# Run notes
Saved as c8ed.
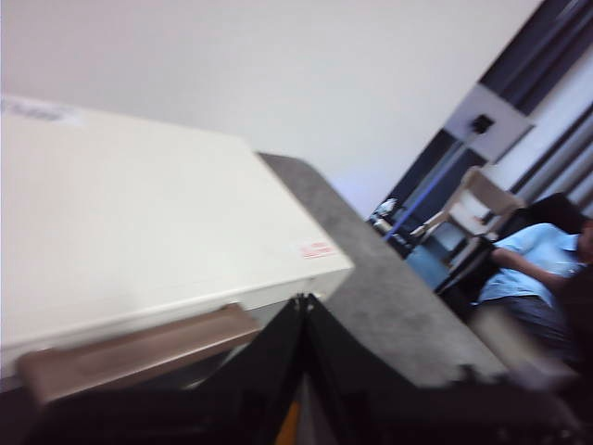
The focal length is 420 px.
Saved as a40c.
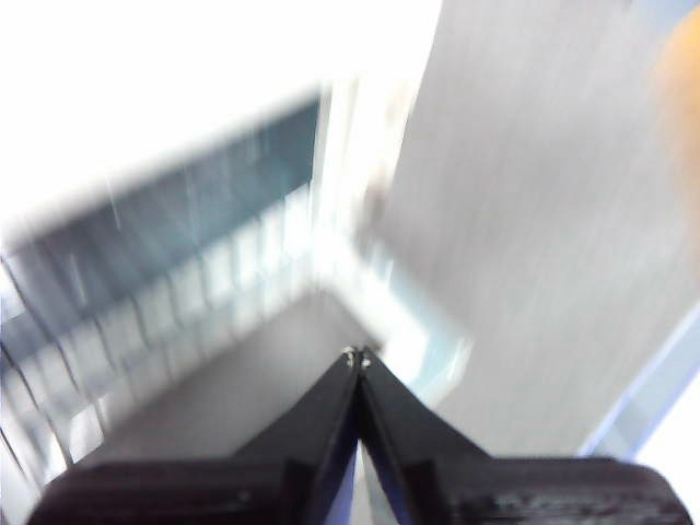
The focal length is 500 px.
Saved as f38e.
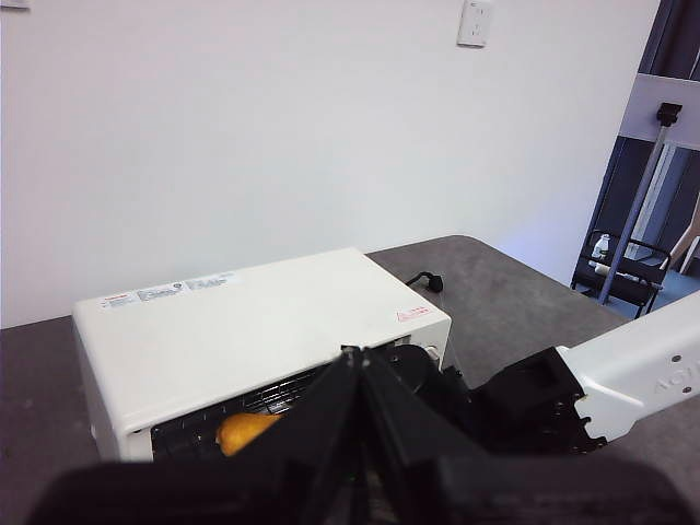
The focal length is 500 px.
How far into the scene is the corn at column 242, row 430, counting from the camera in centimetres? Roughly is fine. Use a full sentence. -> From the lens, the corn at column 242, row 430 is about 46 centimeters away.
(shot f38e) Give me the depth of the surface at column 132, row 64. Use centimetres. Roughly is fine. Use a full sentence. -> Looking through the camera, the surface at column 132, row 64 is about 71 centimeters away.
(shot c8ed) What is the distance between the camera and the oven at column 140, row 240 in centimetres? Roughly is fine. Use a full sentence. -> The oven at column 140, row 240 has a depth from the camera of 26 centimeters.
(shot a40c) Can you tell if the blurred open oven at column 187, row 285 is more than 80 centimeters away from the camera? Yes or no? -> no
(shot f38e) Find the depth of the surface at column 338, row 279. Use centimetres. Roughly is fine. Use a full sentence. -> Relative to the camera, the surface at column 338, row 279 sits at a depth of 61 centimeters.
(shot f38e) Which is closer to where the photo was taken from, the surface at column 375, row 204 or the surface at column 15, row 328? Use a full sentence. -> Looking at the surface at column 375, row 204 and the surface at column 15, row 328, what sits nearer the lens is the surface at column 15, row 328.
